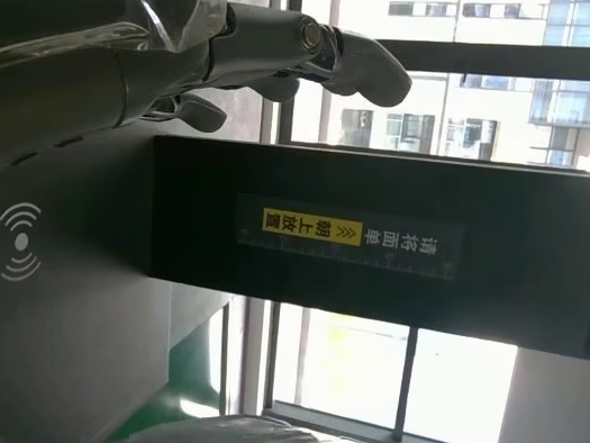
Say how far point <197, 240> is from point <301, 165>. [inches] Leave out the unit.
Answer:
5.3
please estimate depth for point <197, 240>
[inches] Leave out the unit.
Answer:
19.2
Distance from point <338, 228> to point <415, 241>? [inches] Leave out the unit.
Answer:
2.7
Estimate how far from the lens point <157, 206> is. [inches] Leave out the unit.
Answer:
19.6
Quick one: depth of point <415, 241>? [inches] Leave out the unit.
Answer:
16.7
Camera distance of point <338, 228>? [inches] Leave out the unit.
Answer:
17.4
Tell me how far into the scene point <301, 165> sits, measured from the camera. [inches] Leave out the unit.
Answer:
17.4
